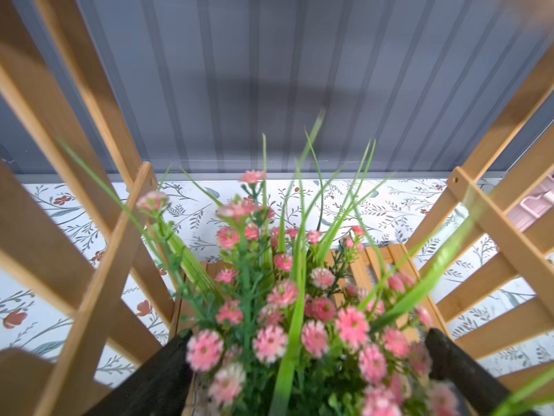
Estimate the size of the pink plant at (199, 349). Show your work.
Physical span ≈ 1.2 cm
Edge pixels: (187, 349), (222, 351)
Span in the image = √((222 − 187)² + (351 − 349)²) = 35 px
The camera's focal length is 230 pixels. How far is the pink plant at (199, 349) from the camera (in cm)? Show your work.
Depth = focal length × physical span / span in the image = 230 × 1.2 / 35 = 7.9 cm
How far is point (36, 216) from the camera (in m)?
0.080
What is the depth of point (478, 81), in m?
0.414
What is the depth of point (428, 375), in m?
0.087
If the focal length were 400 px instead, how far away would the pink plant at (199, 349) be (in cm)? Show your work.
Depth = focal length × physical span / span in the image = 400 × 1.2 / 35 = 13.7 cm
